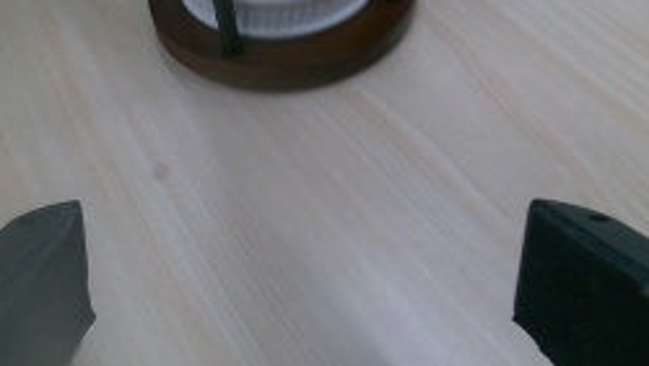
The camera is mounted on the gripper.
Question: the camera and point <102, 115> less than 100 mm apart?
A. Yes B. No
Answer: B

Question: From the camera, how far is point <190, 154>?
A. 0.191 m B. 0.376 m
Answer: A

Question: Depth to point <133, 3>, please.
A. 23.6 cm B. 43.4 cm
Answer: A

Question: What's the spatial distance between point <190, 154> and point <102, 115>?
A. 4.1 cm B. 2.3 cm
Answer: A

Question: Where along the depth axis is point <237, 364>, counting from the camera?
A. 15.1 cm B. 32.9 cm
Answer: A

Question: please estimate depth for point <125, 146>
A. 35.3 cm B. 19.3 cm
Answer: B

